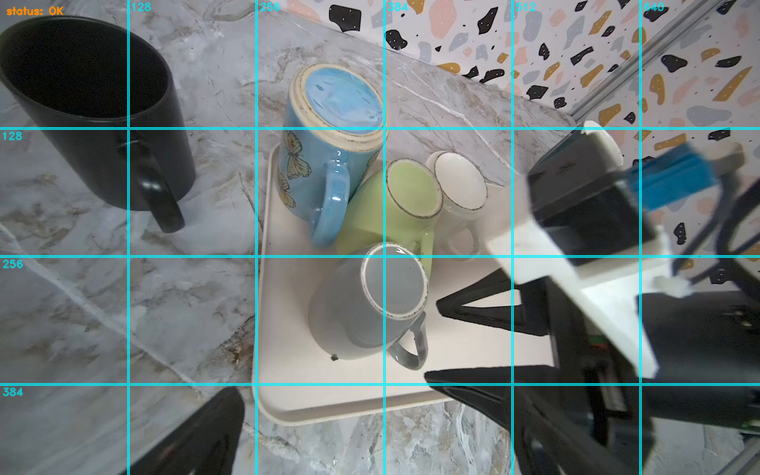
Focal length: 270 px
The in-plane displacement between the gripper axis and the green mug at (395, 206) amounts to 1.5 cm right and 2.1 cm up.
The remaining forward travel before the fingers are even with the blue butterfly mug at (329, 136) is 14.3 cm.
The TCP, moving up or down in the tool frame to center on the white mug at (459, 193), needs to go 1.1 cm up.
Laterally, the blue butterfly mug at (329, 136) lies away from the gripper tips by 3.4 cm left.
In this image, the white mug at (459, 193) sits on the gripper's right.
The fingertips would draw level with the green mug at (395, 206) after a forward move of 13.4 cm.
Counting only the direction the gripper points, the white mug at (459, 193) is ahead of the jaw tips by 20.4 cm.
